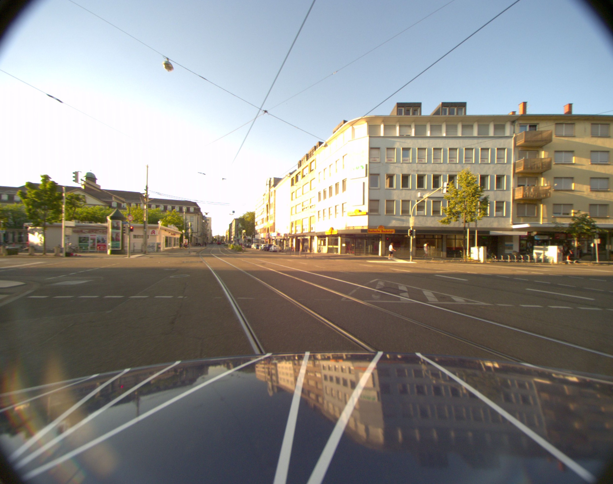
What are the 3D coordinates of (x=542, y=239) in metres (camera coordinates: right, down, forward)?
(27.06, -0.58, 24.81)

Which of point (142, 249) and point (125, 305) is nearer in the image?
point (125, 305)

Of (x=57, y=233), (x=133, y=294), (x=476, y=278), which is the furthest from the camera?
(x=57, y=233)

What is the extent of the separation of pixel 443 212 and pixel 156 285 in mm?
24926

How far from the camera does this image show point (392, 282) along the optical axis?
9350 millimetres

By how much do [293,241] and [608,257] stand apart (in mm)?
43865

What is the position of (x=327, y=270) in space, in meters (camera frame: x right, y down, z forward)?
(1.18, 1.58, 12.87)

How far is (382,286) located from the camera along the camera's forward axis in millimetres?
8294

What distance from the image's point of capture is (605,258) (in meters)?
24.7

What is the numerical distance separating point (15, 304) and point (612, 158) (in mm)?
47960

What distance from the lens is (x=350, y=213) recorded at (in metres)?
26.2

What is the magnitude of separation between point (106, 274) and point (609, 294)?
2184 centimetres

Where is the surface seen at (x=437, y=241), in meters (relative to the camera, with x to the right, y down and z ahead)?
(17.95, -0.35, 29.75)

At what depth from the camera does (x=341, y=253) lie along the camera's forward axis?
28.3m

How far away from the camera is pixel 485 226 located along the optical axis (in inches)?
980

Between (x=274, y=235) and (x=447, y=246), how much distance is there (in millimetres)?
39077

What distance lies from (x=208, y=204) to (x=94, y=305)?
84.8ft

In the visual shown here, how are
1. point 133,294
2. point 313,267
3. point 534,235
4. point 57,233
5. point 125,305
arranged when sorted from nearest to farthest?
point 125,305 < point 133,294 < point 313,267 < point 534,235 < point 57,233

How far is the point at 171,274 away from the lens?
11.1 metres

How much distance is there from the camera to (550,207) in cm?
2478

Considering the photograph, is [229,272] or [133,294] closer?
[133,294]

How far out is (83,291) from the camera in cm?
722

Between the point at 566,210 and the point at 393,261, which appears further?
the point at 566,210
